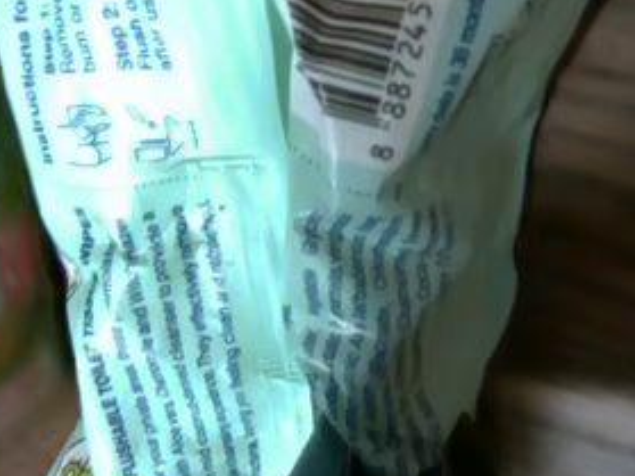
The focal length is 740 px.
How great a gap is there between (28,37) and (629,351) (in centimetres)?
7.9

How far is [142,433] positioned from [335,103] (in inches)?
1.84

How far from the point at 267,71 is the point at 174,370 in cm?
3.6

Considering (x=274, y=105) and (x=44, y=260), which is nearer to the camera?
(x=274, y=105)

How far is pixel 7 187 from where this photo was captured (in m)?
0.119

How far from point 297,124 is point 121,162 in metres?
0.020

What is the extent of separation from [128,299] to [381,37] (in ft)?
0.131

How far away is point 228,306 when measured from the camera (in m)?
0.080

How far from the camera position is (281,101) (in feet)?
0.227

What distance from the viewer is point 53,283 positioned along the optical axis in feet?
0.433

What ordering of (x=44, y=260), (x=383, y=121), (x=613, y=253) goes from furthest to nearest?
(x=44, y=260), (x=613, y=253), (x=383, y=121)

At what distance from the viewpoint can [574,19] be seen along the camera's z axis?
0.079 meters

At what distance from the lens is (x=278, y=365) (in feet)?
0.268

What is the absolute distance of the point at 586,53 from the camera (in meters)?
0.082

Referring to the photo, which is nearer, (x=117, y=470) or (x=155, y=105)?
(x=155, y=105)

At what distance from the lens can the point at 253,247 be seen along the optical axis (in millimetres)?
77

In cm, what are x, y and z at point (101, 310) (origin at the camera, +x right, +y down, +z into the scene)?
(-2.3, 0.8, 8.5)

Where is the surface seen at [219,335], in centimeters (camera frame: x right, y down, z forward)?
(-1.0, 1.0, 8.1)

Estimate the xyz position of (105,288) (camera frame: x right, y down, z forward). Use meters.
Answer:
(-0.023, 0.005, 0.084)

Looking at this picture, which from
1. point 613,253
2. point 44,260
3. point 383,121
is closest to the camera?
point 383,121

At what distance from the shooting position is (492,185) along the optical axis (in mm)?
83

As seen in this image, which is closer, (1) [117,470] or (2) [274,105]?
(2) [274,105]

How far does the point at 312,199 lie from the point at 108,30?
0.084 ft
